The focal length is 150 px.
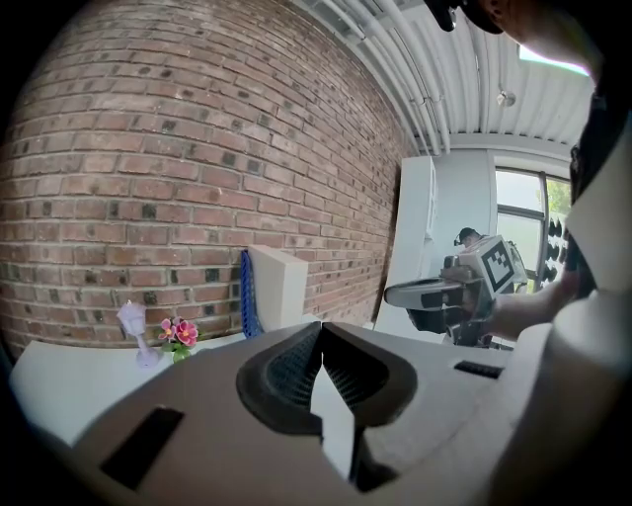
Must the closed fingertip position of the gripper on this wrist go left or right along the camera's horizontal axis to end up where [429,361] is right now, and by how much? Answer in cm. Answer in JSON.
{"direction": "right", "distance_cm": 3.9}

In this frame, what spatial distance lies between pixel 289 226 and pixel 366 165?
668mm

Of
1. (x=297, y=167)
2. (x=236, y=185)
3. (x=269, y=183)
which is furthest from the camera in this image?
(x=297, y=167)

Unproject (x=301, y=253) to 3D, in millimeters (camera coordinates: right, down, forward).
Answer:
(-66, 12, 620)

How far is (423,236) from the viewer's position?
101.4 cm

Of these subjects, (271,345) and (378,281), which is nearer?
(271,345)

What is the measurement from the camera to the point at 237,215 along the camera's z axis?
42.0 cm

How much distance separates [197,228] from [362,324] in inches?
53.63

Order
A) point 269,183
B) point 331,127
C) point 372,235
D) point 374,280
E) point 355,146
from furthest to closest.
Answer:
point 374,280
point 372,235
point 355,146
point 331,127
point 269,183

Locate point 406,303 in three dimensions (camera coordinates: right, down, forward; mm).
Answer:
(109, 66, 162)

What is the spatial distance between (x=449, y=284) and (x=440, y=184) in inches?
91.82

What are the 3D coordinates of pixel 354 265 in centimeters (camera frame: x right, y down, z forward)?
(23.1, 9.3, 92.2)

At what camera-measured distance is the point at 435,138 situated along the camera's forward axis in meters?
1.197

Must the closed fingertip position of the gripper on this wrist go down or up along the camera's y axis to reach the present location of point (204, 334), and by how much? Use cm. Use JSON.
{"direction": "down", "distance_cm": 22.9}

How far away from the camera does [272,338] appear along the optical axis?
7.6 centimetres

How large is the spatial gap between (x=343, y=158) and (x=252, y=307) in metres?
0.766

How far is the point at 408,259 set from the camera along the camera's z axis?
3.567 feet

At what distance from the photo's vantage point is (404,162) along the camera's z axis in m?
1.095

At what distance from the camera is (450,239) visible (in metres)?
1.575

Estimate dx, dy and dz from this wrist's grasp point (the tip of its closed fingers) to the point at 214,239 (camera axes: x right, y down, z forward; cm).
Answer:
(-30.9, -8.6, 27.7)

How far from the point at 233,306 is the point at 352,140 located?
968 millimetres

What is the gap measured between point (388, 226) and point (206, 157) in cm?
128.6

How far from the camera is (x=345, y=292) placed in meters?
0.910

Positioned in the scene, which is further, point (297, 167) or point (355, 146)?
point (355, 146)

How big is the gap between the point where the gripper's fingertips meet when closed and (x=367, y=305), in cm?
125.4

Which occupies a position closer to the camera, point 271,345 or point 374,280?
point 271,345

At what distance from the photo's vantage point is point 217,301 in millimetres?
416
